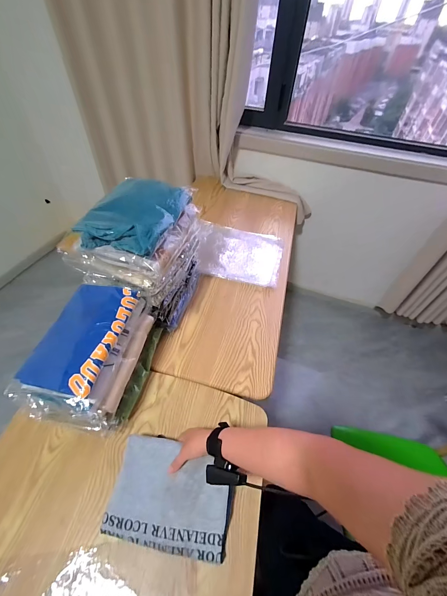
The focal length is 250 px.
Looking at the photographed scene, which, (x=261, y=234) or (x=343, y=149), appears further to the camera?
(x=343, y=149)

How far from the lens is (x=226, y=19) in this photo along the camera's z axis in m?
0.961

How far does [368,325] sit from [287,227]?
105.2cm

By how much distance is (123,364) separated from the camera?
0.548 meters

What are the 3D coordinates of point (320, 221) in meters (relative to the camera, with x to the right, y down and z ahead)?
(0.621, -0.490, 1.614)

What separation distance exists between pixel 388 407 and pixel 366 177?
4.111ft

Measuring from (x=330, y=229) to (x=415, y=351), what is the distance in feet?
3.652

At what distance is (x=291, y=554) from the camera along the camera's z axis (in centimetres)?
48.7

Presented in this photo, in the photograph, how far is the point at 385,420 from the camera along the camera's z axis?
1.373 meters

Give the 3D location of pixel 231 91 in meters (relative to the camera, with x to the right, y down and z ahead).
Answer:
(0.037, -0.921, 1.125)

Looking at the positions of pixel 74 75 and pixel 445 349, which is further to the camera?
pixel 445 349

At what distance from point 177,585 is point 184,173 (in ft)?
5.082

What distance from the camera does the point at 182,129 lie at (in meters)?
1.241

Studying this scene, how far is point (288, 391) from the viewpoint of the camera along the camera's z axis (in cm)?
135.6

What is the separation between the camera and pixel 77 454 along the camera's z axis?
0.559m

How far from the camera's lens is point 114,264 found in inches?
22.01

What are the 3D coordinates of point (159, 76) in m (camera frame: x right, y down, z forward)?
(-0.288, -1.004, 1.141)

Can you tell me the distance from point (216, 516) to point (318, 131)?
1.642m

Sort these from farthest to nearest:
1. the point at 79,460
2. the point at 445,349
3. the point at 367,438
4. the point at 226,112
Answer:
the point at 445,349 → the point at 226,112 → the point at 367,438 → the point at 79,460

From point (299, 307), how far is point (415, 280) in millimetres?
670

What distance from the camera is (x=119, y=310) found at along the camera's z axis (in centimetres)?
53.8

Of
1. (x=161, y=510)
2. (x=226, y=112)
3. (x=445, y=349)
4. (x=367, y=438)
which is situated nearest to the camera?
(x=161, y=510)

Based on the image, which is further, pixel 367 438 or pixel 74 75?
pixel 74 75
